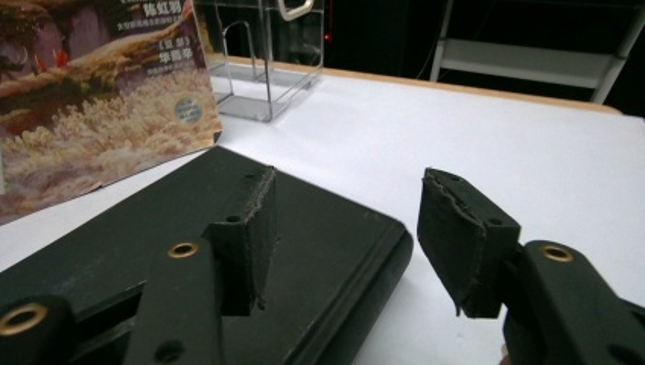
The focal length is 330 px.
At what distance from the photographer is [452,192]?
0.284ft

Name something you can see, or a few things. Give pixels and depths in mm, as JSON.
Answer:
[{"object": "black cover", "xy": [114, 228], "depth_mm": 174}]

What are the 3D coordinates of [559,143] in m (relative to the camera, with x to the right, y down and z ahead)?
(0.229, -0.037, 0.316)

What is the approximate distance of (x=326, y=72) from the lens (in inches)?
18.72

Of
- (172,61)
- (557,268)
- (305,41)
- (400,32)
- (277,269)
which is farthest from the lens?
(400,32)

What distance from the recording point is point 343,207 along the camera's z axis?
0.185 m

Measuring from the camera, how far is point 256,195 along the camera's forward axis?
8.6 cm

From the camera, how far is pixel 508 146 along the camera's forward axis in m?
0.311

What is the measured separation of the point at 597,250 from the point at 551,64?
69.71 inches

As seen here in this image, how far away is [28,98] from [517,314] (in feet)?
0.962

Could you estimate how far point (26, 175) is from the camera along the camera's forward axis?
0.233 metres

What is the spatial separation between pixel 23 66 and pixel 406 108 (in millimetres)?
333

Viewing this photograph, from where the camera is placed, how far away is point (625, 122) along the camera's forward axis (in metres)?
0.354

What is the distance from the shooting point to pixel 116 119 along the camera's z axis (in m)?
0.256

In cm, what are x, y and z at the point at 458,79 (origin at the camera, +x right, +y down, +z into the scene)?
(79.6, -59.5, 191.5)

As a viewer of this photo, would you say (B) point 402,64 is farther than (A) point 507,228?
Yes

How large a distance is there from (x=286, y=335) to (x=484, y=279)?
83 millimetres

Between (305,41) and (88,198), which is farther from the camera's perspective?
(305,41)
